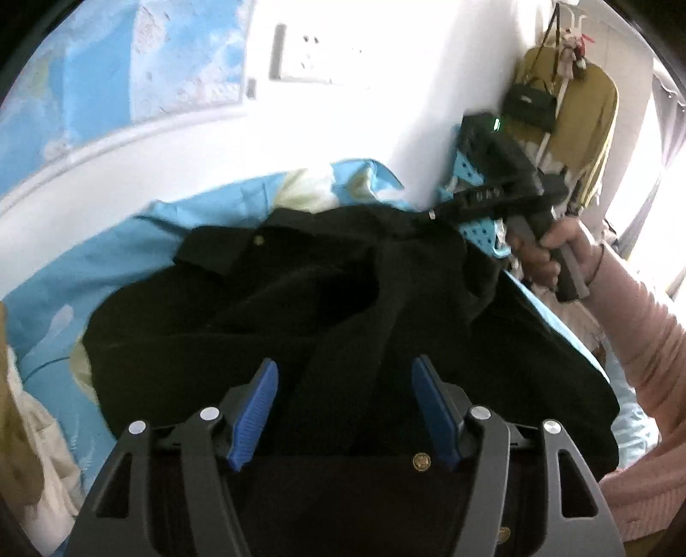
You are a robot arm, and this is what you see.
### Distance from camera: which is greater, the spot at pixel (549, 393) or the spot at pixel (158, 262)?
The spot at pixel (158, 262).

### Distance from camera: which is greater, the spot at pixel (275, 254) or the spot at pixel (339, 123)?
The spot at pixel (339, 123).

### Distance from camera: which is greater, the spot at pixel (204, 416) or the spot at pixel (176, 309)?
The spot at pixel (176, 309).

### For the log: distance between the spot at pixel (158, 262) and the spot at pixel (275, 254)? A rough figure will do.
16 cm.

